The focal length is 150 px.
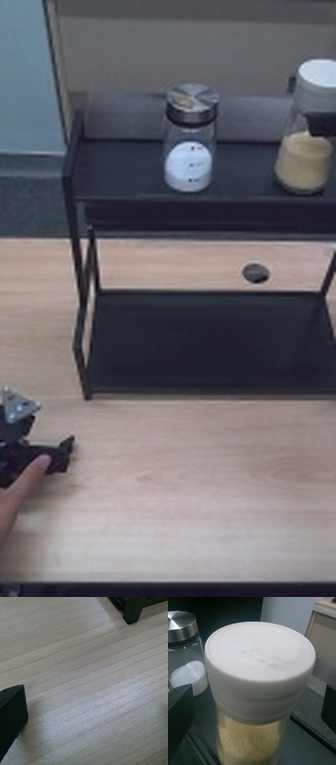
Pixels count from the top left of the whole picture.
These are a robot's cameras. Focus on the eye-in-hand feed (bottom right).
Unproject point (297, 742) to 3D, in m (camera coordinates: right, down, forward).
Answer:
(0.058, 0.078, 0.194)

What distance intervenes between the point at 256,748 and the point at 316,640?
58.89 inches

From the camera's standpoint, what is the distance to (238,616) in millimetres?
1451

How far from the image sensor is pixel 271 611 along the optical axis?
5.137 feet

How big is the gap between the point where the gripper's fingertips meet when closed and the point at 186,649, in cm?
12.4

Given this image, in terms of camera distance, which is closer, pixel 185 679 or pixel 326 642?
pixel 185 679

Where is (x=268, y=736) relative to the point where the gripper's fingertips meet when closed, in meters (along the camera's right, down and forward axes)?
(0.009, 0.033, 0.001)

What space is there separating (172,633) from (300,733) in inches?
7.90

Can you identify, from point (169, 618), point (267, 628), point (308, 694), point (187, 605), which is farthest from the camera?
point (308, 694)

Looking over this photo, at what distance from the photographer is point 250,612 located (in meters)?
1.52

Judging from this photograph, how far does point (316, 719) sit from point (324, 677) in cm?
60.5

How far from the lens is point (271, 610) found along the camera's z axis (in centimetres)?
155.7

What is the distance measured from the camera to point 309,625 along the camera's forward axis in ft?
4.61

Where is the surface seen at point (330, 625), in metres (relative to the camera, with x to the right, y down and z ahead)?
(0.649, -0.460, 1.283)

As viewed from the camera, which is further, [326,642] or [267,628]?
[326,642]

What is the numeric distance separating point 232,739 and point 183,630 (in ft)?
0.45

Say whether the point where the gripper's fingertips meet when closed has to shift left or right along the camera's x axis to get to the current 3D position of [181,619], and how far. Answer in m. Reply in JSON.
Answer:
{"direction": "left", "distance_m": 0.091}

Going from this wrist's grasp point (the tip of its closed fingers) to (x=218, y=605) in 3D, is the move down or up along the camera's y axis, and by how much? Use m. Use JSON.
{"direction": "up", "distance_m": 0.642}

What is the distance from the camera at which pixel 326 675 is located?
5.764 ft

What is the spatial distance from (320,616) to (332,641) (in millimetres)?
232

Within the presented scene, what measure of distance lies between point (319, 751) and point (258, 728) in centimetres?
12.6

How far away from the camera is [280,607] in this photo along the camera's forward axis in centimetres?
148.8

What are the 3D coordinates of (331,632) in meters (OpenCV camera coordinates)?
(0.665, -0.403, 1.306)

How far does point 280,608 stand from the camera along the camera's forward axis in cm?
148.7

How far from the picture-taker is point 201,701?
23.0 cm

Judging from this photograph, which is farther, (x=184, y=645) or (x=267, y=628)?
(x=184, y=645)

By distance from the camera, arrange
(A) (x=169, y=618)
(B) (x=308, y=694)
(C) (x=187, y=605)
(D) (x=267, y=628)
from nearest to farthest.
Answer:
1. (D) (x=267, y=628)
2. (A) (x=169, y=618)
3. (C) (x=187, y=605)
4. (B) (x=308, y=694)
